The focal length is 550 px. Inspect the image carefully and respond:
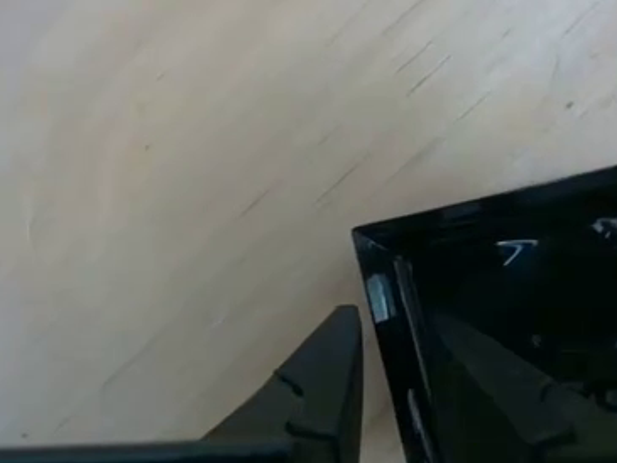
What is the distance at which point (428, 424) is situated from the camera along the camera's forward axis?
0.334ft

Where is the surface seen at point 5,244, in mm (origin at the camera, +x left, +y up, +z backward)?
(72, -3, -136)

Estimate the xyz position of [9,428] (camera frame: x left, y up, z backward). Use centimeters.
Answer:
(7.2, -4.8, -13.7)

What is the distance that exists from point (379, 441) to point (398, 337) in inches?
1.18

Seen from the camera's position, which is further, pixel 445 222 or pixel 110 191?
pixel 110 191

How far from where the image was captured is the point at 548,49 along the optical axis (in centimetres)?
11.1

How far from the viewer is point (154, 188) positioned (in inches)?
5.06

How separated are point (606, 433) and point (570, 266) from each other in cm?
4.6

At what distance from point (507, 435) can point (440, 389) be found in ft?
0.087

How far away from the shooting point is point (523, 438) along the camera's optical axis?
0.195 feet

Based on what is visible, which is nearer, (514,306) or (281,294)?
(514,306)

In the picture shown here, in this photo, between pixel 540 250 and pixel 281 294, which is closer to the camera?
pixel 540 250

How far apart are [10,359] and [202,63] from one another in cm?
8.4

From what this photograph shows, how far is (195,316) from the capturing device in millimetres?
127

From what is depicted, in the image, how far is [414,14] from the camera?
11.7 centimetres

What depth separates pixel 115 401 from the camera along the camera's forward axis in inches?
5.16

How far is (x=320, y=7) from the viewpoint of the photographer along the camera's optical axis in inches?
4.75

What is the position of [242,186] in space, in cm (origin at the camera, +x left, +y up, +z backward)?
(1.4, 1.0, -12.5)

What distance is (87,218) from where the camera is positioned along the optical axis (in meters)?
0.132

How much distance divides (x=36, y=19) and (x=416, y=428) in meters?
0.126

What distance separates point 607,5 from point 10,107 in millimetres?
136
